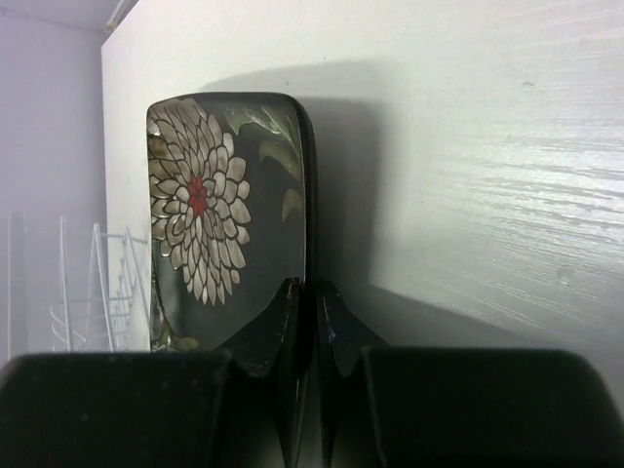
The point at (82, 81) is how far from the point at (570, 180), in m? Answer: About 0.724 metres, straight-line.
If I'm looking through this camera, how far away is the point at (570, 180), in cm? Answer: The camera is 8.0 centimetres from the point at (570, 180).
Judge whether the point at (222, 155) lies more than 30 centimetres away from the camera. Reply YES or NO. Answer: NO
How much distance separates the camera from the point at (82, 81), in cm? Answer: 61.8 centimetres from the camera.
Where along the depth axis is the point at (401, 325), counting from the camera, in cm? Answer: The point at (401, 325) sits about 12.1 centimetres away.
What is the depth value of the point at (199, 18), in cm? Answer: Roughly 25.1 centimetres.
